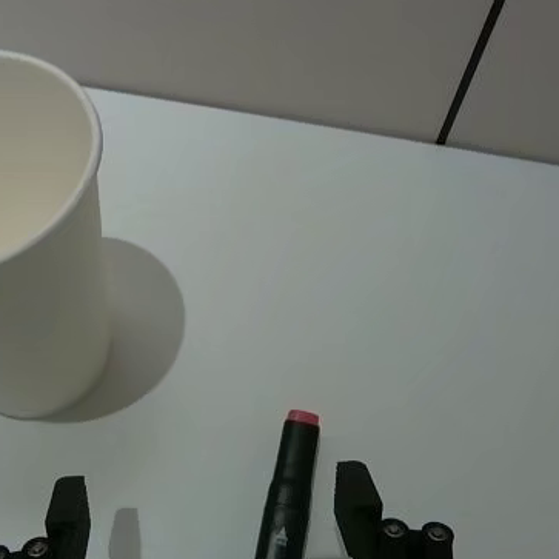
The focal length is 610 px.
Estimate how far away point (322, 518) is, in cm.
22.0
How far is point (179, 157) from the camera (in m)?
0.309
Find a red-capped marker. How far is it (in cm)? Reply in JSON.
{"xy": [285, 533], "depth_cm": 20.4}
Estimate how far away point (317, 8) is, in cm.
26.5
